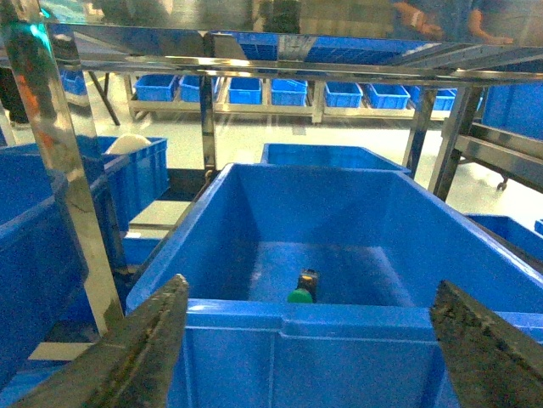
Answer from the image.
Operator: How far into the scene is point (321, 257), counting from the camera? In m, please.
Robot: 0.682 m.
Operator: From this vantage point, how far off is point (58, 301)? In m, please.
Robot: 0.458 m.
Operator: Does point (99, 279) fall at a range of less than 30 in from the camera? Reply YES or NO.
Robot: YES.
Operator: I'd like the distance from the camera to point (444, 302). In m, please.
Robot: 0.095 m.
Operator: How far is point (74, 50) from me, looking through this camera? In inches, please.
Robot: 11.5 in.
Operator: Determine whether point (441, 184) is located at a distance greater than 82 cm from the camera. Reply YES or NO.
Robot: YES.
